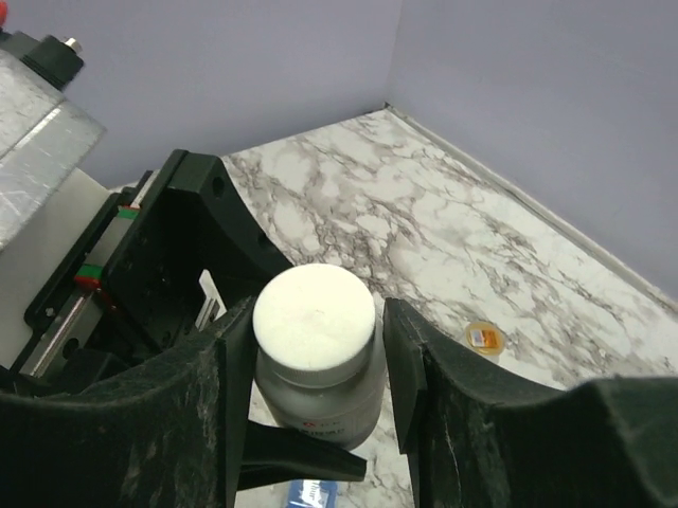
Is the spot at pixel (397, 395) less than 78 millimeters out from the lens? (yes/no) Answer: No.
Depth estimate for the cap at (315, 315), please. Measure in millimetres. Answer: Approximately 130 millimeters.
what is distance between the cap at (315, 315) and the spot at pixel (59, 265)
Measure in millimetres. Answer: Approximately 76 millimeters.
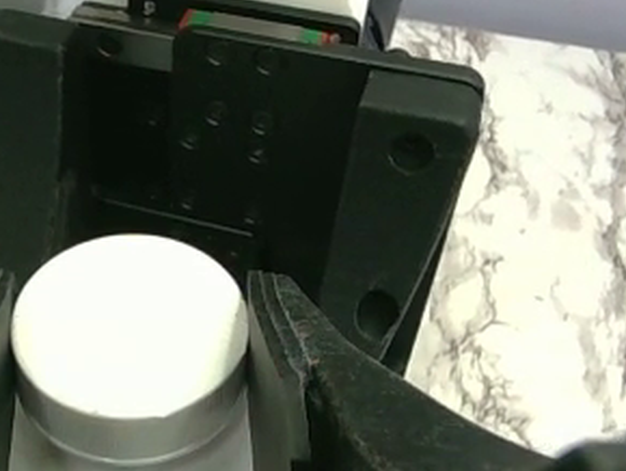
Is the spot at pixel (279, 316) less than 70 millimeters out from the lens? (yes/no) Answer: No.
Depth estimate for the cap at (130, 329), please. Measure in millimetres. Answer: Approximately 131 millimeters.
what is distance between the spot at pixel (255, 106) and the cap at (130, 329)
Measure in millimetres. Answer: Approximately 63 millimeters.
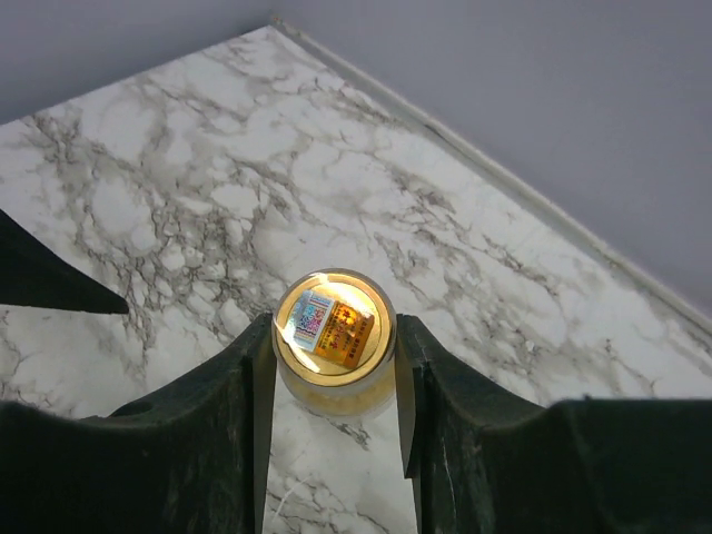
Is the printed sticker at (334, 334) less than 290 millimeters out from the lens? (yes/no) Answer: Yes.
Depth estimate for the spot at pixel (686, 149), please. Measure in millimetres. Answer: Approximately 393 millimeters.
what is distance between the printed sticker at (334, 334) and the spot at pixel (306, 359)
Measure in millimetres. Answer: Approximately 11 millimeters.
